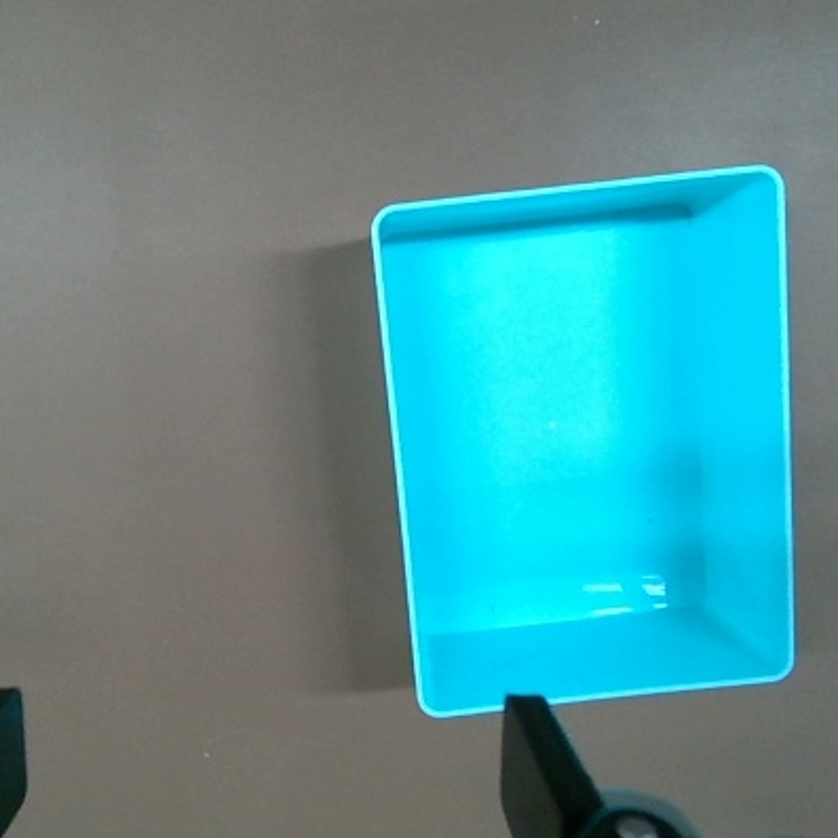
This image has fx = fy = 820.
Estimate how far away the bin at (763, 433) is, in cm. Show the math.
Real span ≈ 25.6 cm
Edge pixels: (395, 461), (790, 423)
Apparent span = √((790 − 395)² + (461 − 423)²) = 397 px
Distance = focal length × real span ÷ apparent span = 820 × 25.6 ÷ 397 = 52.9 cm
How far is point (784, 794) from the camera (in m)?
0.64
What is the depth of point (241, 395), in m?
0.59
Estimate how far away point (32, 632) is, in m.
0.62
